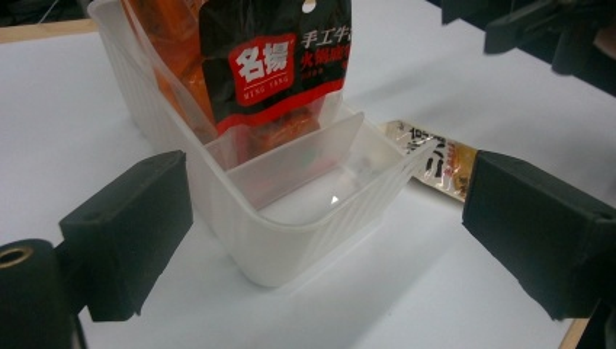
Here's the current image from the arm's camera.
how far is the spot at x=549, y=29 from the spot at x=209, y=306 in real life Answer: About 28.2 centimeters.
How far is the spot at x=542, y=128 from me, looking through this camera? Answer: 39.6 centimeters or so.
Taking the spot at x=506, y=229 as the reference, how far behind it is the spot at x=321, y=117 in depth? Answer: The spot at x=321, y=117 is farther by 16.1 centimeters.
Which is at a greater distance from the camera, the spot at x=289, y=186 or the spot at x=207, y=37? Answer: The spot at x=289, y=186 sits farther back.
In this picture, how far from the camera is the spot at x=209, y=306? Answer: It's about 18.8 centimeters away.
